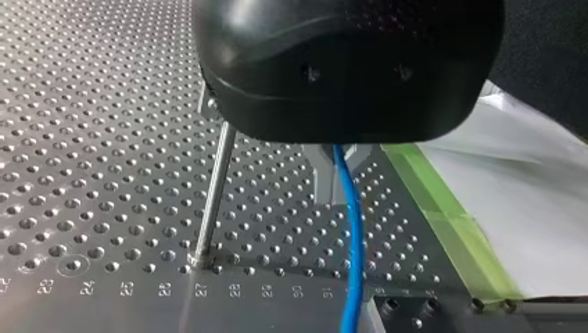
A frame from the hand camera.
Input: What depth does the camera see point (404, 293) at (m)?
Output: 0.291 metres
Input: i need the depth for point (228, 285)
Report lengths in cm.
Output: 25.4 centimetres
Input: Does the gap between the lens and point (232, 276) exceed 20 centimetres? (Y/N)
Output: Y
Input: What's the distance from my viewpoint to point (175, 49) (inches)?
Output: 19.6 inches
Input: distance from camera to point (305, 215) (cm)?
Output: 32.6 centimetres
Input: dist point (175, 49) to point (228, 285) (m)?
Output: 0.343 metres
